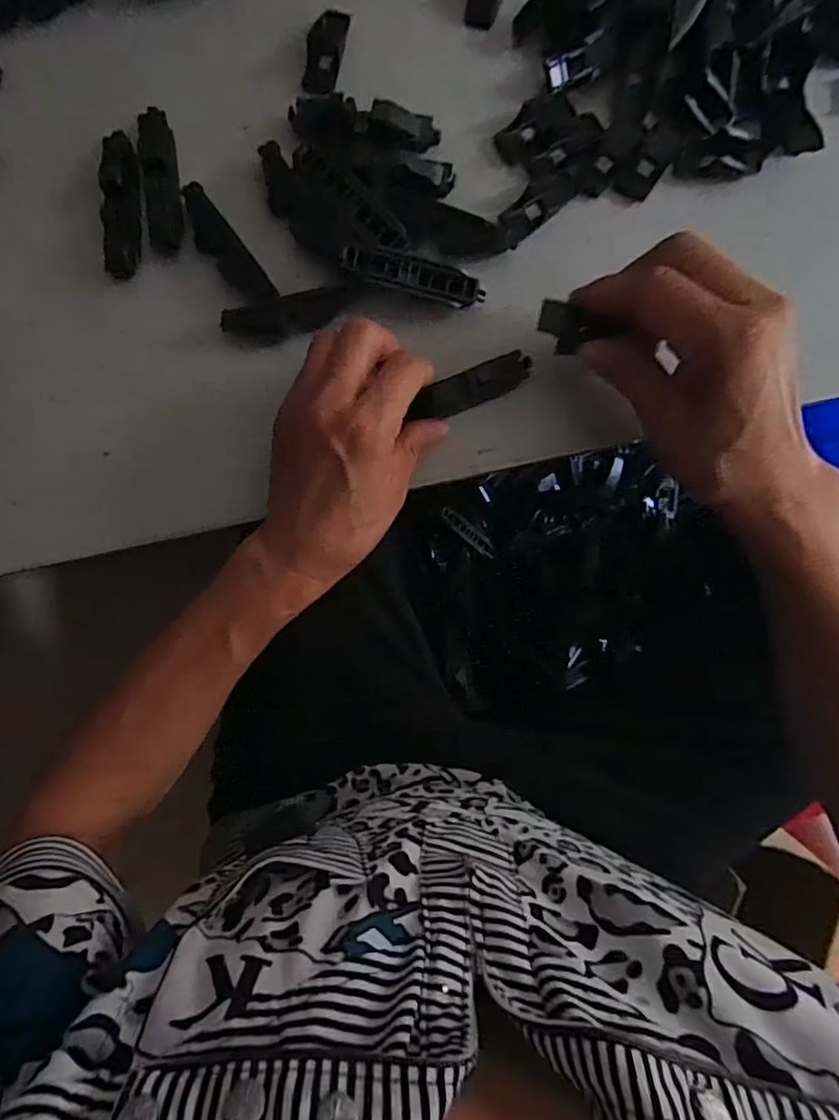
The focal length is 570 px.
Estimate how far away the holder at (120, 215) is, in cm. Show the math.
Endpoints: (115, 130), (124, 282)
Actual size ≈ 8.7 cm
Apparent size = sqrt((124 - 115)^2 + (282 - 130)^2) = 152 px
Distance from the camera = focal length * actual size / apparent size = 570 * 8.7 / 152 = 32.6 cm
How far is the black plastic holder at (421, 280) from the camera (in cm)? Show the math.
Endpoints: (340, 252), (485, 298)
Actual size ≈ 8.0 cm
Apparent size = sqrt((485 - 340)^2 + (298 - 252)^2) = 152 px
Distance from the camera = focal length * actual size / apparent size = 570 * 8.0 / 152 = 30.0 cm
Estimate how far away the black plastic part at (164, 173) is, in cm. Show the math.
Endpoints: (151, 106), (171, 257)
Actual size ≈ 8.6 cm
Apparent size = sqrt((171 - 151)^2 + (257 - 106)^2) = 152 px
Distance from the camera = focal length * actual size / apparent size = 570 * 8.6 / 152 = 32.2 cm
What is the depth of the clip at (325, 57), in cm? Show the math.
Endpoints: (333, 9), (314, 95)
Actual size ≈ 4.9 cm
Apparent size = sqrt((333 - 314)^2 + (95 - 9)^2) = 88 px
Distance from the camera = focal length * actual size / apparent size = 570 * 4.9 / 88 = 31.7 cm
